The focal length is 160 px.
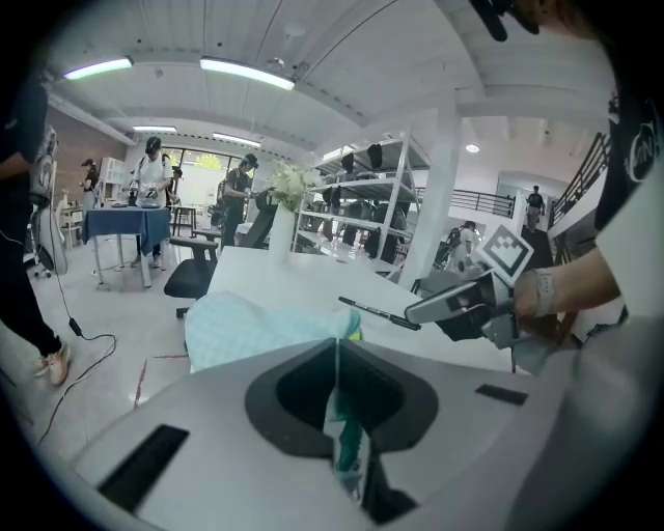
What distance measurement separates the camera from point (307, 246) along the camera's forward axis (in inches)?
139.70

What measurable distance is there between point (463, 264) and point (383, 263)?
168.3 cm

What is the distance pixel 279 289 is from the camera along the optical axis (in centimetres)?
34.4

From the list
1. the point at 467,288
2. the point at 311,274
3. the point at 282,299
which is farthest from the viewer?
the point at 311,274

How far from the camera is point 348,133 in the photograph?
8.436 ft

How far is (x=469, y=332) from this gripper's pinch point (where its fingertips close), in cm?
20.8

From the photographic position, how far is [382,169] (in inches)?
75.57

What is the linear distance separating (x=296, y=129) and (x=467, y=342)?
4.333m

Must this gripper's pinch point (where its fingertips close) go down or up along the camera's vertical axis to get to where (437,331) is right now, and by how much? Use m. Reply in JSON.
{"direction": "down", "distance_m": 0.105}

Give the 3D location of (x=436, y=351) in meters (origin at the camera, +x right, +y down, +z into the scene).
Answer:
(0.192, 0.165, 0.245)

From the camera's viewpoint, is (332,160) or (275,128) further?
(275,128)

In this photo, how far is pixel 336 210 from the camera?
6.873ft

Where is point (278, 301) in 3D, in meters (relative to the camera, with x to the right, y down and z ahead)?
(-0.112, 0.074, 0.298)

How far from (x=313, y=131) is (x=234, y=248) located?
147.94 inches

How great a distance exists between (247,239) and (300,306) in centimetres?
95.4

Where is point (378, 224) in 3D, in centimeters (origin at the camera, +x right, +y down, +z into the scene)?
(38.9, -36.1, 136.8)

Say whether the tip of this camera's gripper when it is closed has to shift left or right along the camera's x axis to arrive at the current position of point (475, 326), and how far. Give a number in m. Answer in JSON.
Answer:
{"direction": "right", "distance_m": 0.189}

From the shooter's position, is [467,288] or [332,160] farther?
[332,160]

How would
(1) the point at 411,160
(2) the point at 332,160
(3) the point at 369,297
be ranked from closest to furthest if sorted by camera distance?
(3) the point at 369,297 < (1) the point at 411,160 < (2) the point at 332,160

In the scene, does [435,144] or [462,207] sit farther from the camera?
[462,207]

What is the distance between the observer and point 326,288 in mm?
411

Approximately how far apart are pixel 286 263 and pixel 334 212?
5.809ft

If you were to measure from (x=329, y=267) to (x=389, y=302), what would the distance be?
28.3 cm

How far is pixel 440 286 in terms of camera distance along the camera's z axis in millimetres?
1400

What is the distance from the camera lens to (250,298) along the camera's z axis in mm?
280

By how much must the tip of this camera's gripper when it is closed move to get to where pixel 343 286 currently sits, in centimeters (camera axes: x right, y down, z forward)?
(1.8, 1.3, 35.0)

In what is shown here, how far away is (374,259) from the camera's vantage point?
1.400 meters
